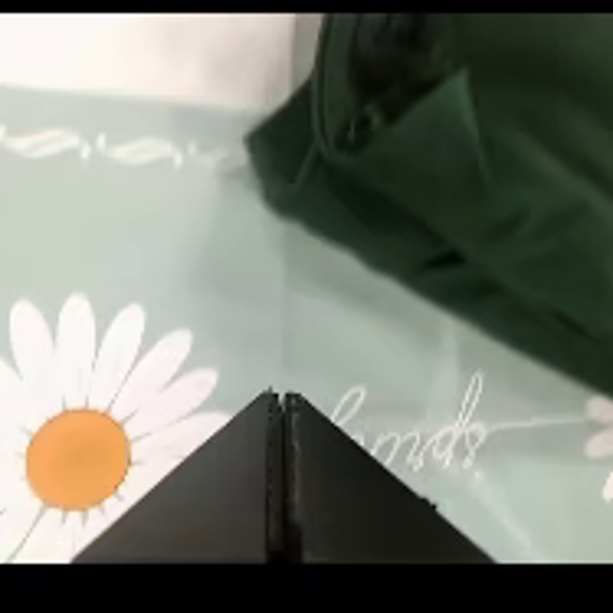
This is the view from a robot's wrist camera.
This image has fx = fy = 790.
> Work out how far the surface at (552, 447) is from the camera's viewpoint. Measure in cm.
The depth is 40.1 cm.
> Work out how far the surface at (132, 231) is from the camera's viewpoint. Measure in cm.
The depth is 29.9 cm.
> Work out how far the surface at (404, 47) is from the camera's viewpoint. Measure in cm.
The depth is 32.0 cm.
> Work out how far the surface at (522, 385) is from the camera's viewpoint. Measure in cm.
The depth is 39.0 cm.
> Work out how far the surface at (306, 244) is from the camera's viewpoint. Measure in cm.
The depth is 33.3 cm.
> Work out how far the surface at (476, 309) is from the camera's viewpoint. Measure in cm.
The depth is 35.8 cm.
